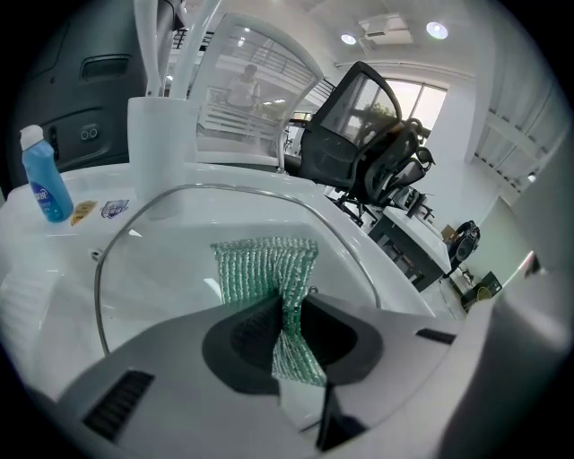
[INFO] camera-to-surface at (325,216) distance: 22 cm.
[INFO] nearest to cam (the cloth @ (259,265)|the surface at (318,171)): The cloth @ (259,265).
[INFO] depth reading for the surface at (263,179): 22 cm.
